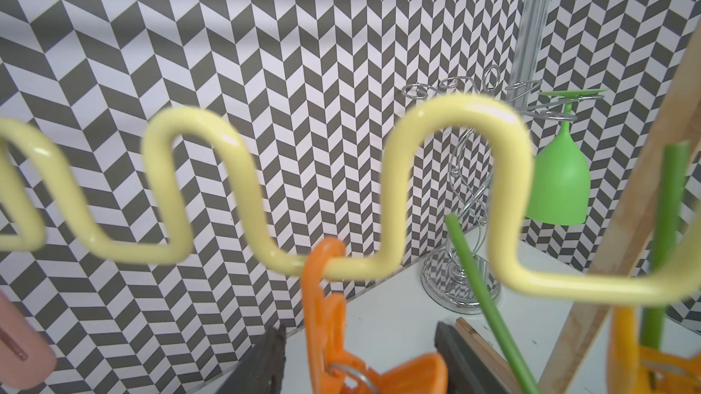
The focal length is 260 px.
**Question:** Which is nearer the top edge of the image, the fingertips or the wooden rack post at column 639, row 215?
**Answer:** the wooden rack post at column 639, row 215

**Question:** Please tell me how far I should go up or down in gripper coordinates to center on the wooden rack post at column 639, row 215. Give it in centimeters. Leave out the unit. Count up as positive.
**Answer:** -2.6

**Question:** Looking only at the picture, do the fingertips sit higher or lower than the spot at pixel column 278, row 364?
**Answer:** higher

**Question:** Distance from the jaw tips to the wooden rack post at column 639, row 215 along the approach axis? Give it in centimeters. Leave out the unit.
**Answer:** 11.1

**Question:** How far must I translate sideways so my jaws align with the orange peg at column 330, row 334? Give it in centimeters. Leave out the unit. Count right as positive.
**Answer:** -0.5

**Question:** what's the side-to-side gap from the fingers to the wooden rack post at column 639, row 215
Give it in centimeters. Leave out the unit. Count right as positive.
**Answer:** 22.9

